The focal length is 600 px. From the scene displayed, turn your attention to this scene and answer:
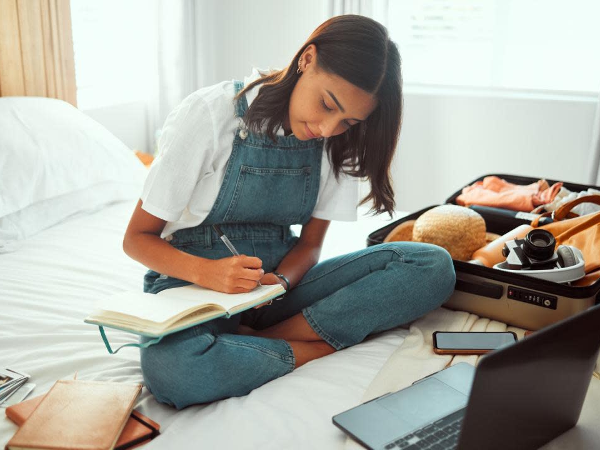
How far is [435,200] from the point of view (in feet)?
10.7

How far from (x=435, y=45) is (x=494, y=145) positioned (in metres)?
0.64

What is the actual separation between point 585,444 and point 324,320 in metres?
0.53

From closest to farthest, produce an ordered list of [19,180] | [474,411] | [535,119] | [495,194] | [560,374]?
[474,411] < [560,374] < [19,180] < [495,194] < [535,119]

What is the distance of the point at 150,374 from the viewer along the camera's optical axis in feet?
3.51

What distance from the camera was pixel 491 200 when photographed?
6.42 feet

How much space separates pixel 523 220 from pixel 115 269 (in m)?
1.17

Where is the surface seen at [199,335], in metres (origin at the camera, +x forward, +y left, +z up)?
(1.10, 0.18, -0.20)

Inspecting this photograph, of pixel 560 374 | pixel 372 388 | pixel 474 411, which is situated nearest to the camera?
pixel 474 411

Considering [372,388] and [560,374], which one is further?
[372,388]

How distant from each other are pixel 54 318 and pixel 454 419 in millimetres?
857

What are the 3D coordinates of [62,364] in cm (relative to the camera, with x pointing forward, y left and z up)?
(114, 45, -26)

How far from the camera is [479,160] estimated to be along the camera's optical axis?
313 centimetres

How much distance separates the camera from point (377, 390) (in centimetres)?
110

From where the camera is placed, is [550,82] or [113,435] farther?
[550,82]

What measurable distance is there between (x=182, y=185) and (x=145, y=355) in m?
0.34

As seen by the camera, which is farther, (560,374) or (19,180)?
(19,180)

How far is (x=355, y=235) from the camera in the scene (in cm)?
189

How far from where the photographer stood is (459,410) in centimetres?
100

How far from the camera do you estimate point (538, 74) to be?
10.2 feet

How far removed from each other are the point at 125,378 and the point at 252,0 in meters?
2.63

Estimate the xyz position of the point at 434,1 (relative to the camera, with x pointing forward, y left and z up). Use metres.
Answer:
(3.15, -0.70, 1.16)

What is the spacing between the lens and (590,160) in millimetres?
2868
